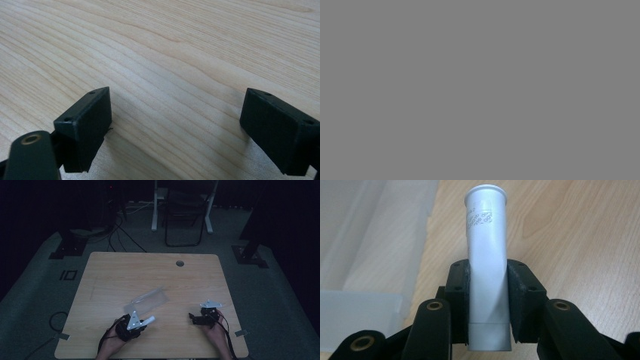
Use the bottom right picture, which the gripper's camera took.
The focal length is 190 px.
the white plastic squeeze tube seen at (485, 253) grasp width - 20 millimeters.
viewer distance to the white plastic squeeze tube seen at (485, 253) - 100 millimeters.
